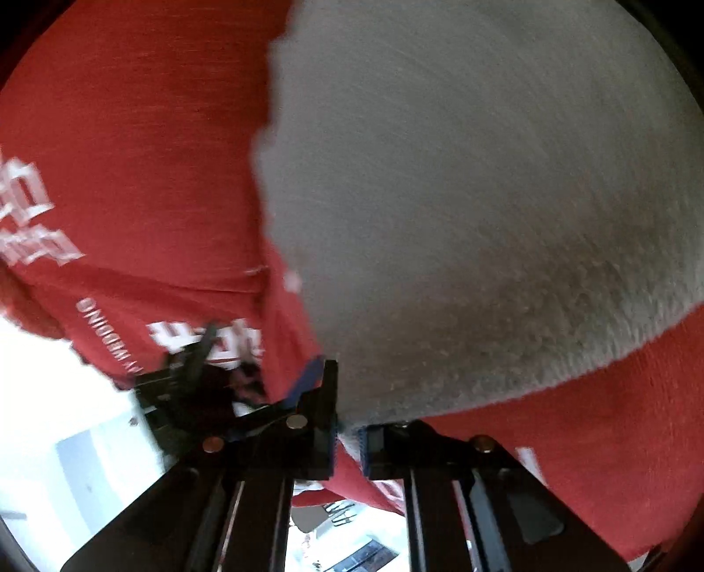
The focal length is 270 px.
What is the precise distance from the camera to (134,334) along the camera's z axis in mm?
476

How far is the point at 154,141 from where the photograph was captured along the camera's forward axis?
0.168 metres

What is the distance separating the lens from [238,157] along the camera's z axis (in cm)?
24.9

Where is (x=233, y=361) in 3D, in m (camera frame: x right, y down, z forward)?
(-0.302, 0.167, 0.673)

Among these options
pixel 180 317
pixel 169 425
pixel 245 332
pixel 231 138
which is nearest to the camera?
pixel 169 425

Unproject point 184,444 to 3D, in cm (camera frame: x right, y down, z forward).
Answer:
(-11.6, 10.4, 14.9)

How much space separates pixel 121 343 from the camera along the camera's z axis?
486mm

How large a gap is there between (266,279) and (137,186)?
312 mm

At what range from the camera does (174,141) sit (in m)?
0.182

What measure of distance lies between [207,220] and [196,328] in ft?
0.973

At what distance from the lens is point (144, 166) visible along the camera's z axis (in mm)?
183

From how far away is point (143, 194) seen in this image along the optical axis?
8.18 inches

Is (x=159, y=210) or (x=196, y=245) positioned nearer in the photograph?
(x=159, y=210)

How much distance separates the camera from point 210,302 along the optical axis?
455 millimetres

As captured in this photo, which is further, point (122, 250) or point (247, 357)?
point (247, 357)

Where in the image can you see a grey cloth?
(484, 198)

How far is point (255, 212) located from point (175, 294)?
0.725 ft

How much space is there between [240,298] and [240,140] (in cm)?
31.0
